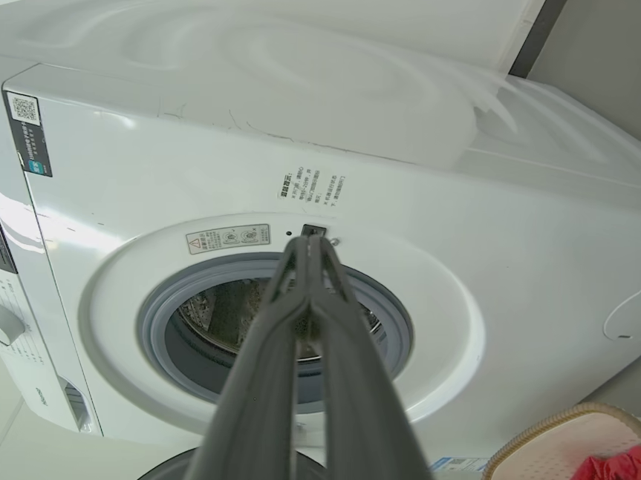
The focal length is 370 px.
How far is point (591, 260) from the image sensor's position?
360 millimetres

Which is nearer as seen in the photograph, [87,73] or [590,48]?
[87,73]

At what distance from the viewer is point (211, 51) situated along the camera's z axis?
1.297ft

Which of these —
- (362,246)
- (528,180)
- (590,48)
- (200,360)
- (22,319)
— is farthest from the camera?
(590,48)

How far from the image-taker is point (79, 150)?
0.876 ft

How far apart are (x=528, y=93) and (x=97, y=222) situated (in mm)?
710

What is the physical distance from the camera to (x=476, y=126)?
408 millimetres

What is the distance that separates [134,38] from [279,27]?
302 millimetres

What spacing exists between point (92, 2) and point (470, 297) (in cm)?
57.8

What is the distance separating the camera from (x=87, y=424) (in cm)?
57.9

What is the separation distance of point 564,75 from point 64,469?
1441mm

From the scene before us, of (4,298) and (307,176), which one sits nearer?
(307,176)

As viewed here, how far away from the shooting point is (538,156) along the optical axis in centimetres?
37.7

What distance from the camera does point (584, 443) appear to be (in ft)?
1.54

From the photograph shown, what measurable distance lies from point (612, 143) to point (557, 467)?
0.46 meters

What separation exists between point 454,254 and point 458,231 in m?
0.03

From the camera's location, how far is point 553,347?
45.4 centimetres

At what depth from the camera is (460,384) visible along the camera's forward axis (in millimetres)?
506

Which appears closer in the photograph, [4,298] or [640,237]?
[640,237]

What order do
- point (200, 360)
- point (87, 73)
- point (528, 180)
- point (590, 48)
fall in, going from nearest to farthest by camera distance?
point (87, 73), point (528, 180), point (200, 360), point (590, 48)

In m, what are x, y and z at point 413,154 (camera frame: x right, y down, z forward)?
(0.075, -0.070, 0.299)

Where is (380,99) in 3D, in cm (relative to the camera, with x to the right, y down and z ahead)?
(6.6, -15.6, 40.3)

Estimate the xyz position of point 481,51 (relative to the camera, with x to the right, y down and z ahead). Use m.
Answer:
(0.355, -0.417, 0.801)
